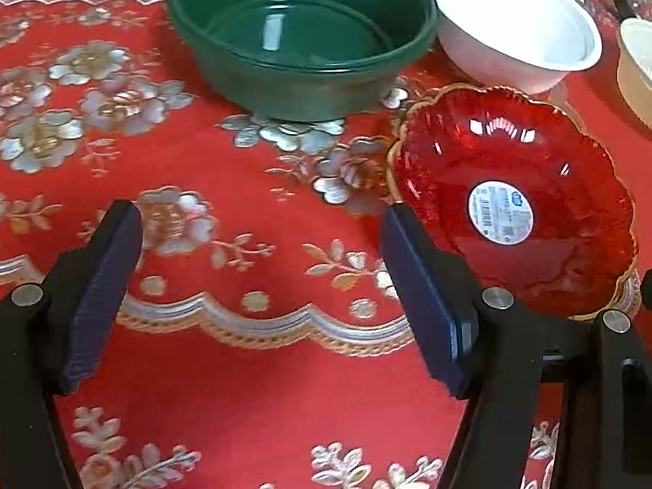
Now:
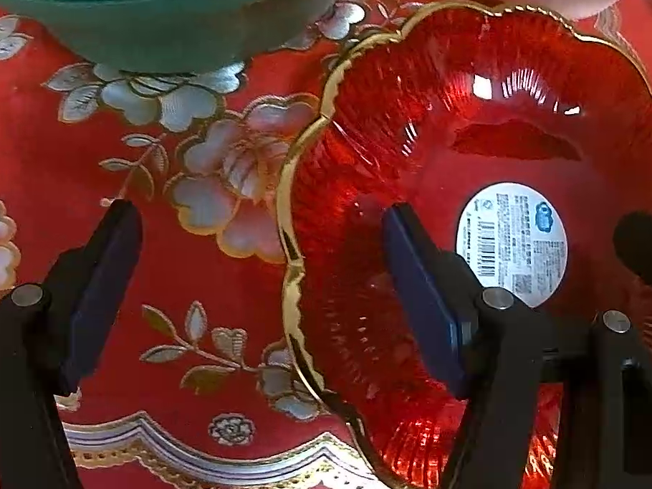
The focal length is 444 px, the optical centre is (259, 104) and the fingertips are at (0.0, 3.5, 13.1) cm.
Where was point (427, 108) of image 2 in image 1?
[447, 141]
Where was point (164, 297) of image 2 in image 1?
[317, 238]
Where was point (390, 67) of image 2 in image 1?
[428, 118]
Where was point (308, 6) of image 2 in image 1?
[378, 90]
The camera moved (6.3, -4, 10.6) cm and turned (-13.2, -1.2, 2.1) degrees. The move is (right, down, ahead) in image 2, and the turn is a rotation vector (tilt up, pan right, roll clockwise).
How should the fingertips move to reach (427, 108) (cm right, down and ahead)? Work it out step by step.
Same point in image 1: (447, 141)
Lens distortion: small
Corrected for the turn = (447, 141) rotated by (13.2, 1.2, -2.1) degrees = (459, 31)
Parallax in y = 31 − 108 = -77 px
Pixels from centre = 31 − 104 = -73 px
Depth = (focal length × move down − pixels from centre × move ahead) ÷ parallax = (444 × (-4) − (-73) × 10.6) ÷ (-77) = (-1776 − (-773.8)) ÷ (-77) = -1002.2 ÷ (-77) = 13.0 cm
Right of the camera ≈ 5.2 cm
Down from the camera ≈ 0.1 cm
Offset = (right, down, depth) − fingertips = (5.2, 0.1, 13.0) − (0.0, 3.5, 13.1) = (5.2, -3.4, -0.1) cm
Between the fingers? no
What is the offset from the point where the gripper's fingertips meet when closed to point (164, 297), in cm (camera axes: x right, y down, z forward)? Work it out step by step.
Same point in image 1: (317, 238)
Lens distortion: significant, but it mostly cancels in the depth
Corrected for the turn = (317, 238) rotated by (13.2, 1.2, -2.1) degrees = (327, 130)
Parallax in y = 130 − 297 = -167 px
Pixels from centre = 130 − 104 = 26 px
Depth = (focal length × move down − pixels from centre × move ahead) ÷ parallax = (444 × (-4) − 26 × 10.6) ÷ (-167) = (-1776 − 275.6) ÷ (-167) = -2051.6 ÷ (-167) = 12.3 cm
Right of the camera ≈ -2.9 cm
Down from the camera ≈ 5.8 cm
Offset = (right, down, depth) − fingertips = (-2.9, 5.8, 12.3) − (0.0, 3.5, 13.1) = (-2.9, 2.3, -0.8) cm
Between the fingers? no
